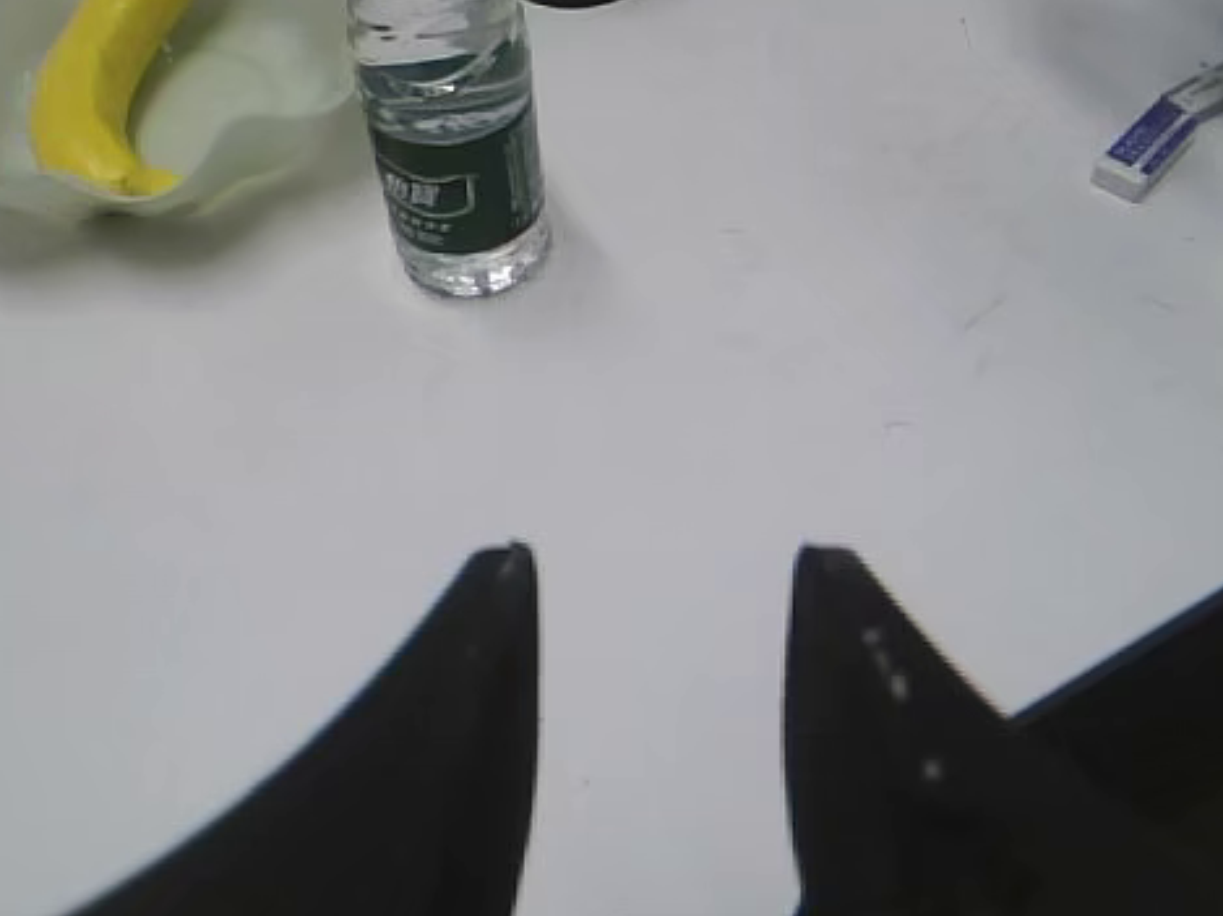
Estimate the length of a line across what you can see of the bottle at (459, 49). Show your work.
Real size ~ 5.4 cm
Edge pixels: (358, 66), (525, 38)
Apparent size = sqrt((525 - 358)**2 + (66 - 38)**2) = 169 px
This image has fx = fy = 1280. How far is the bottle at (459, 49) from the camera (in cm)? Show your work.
Distance = focal length * real size / apparent size = 1280 * 5.4 / 169 = 40.9 cm
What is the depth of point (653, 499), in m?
0.420
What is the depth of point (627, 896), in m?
0.339
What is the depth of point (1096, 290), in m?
0.476
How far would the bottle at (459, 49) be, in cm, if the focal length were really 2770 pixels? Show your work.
Distance = focal length * real size / apparent size = 2770 * 5.4 / 169 = 88.5 cm
